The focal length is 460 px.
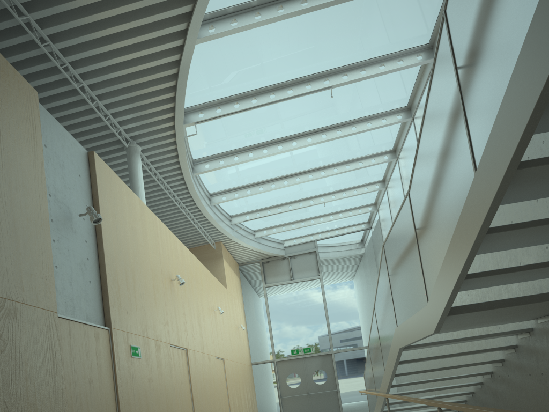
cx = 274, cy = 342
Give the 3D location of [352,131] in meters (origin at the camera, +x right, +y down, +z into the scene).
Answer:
(1.54, -4.17, 8.99)

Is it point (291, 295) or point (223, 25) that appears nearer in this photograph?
point (223, 25)

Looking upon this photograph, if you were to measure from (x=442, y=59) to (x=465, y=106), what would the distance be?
1.52 feet

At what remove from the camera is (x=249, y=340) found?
51.6 ft

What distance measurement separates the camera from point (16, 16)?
4366 millimetres

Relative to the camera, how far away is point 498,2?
1.97m

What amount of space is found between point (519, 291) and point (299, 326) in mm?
10340

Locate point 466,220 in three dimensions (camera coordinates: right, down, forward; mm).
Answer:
(1119, -713, 2658)

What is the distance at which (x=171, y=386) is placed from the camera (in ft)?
22.1

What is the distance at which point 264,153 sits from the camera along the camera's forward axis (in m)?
9.11

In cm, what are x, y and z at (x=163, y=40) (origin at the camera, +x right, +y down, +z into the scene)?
(-131, -355, 535)

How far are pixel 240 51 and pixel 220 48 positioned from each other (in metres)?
0.32

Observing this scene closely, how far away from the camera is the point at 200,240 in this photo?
12.6m

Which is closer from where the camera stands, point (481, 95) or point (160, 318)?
point (481, 95)

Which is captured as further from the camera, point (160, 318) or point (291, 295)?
point (291, 295)

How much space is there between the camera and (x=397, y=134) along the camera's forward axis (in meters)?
9.88

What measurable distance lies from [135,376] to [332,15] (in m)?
5.44

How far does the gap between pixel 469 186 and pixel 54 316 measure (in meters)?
3.34

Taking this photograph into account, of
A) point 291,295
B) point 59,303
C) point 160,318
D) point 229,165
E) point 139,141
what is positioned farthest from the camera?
point 291,295

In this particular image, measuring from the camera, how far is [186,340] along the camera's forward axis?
26.0ft

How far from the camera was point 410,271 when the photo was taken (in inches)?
168

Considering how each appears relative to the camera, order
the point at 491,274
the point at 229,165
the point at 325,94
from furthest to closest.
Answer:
the point at 229,165, the point at 325,94, the point at 491,274

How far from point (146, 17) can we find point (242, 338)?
9.96 metres
